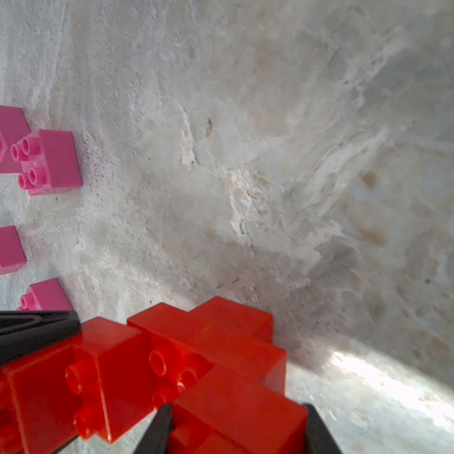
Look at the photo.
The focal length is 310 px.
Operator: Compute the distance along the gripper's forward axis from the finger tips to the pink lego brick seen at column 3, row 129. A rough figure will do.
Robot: 15 centimetres
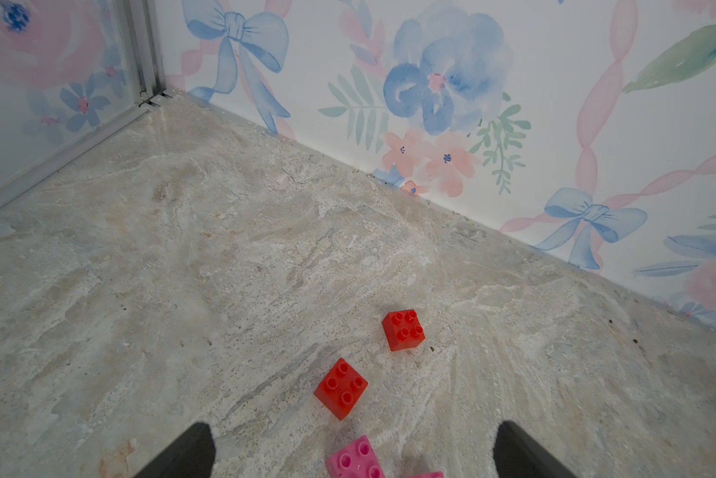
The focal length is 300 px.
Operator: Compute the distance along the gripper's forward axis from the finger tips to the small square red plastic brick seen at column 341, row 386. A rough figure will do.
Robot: 12 centimetres
